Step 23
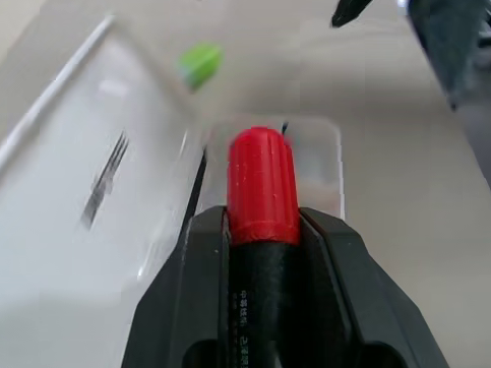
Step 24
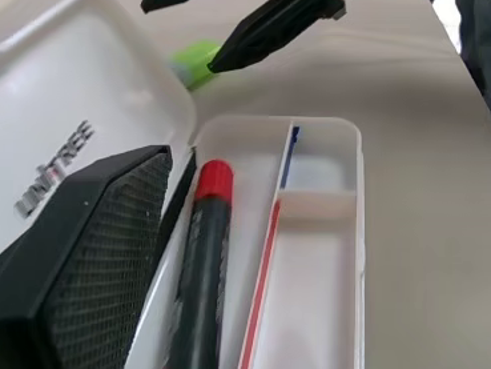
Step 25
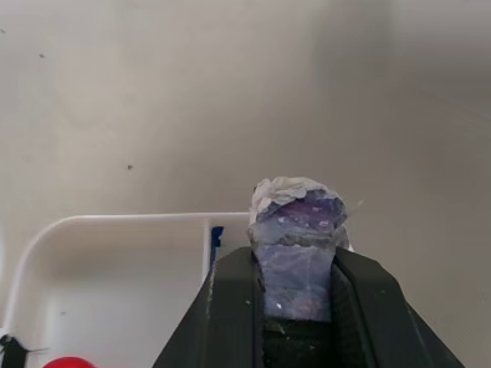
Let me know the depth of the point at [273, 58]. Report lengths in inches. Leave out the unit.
7.3
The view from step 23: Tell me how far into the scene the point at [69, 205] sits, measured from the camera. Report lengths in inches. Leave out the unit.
6.4
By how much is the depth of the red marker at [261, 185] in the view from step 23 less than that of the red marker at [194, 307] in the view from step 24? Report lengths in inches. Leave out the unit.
3.7
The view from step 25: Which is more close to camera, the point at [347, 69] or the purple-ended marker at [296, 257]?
purple-ended marker at [296, 257]
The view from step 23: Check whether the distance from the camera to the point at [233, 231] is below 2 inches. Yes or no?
no
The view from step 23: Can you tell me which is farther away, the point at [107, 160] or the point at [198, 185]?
point at [198, 185]
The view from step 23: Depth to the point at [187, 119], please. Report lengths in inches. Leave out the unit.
10.1
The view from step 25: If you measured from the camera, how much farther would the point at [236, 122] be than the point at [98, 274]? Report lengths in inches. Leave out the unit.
1.5
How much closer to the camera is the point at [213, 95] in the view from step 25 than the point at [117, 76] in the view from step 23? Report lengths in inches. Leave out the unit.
1.3
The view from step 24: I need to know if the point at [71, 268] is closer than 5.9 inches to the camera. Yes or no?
yes
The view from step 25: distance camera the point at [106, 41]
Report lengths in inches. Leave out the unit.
7.7
